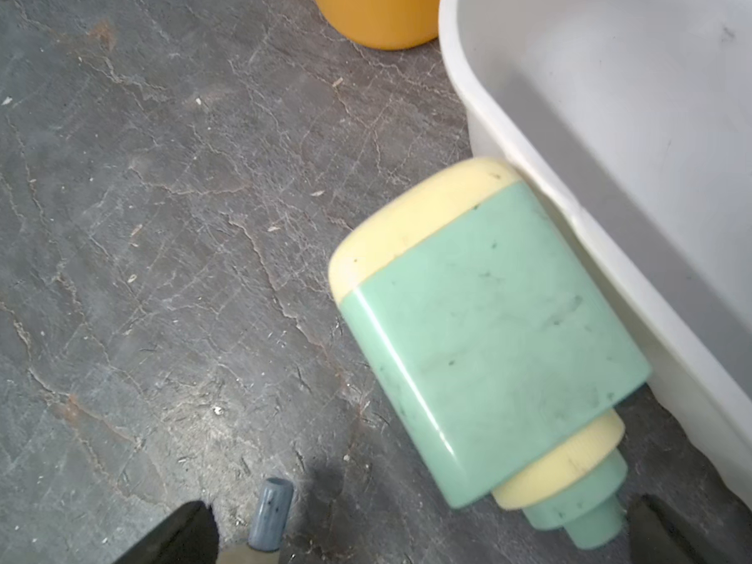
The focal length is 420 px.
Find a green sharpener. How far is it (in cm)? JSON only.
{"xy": [489, 334], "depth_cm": 9.2}
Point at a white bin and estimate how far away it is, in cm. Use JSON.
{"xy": [734, 159], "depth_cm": 17.2}
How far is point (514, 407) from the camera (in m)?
0.088
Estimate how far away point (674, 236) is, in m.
0.168
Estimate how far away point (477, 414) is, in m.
0.089
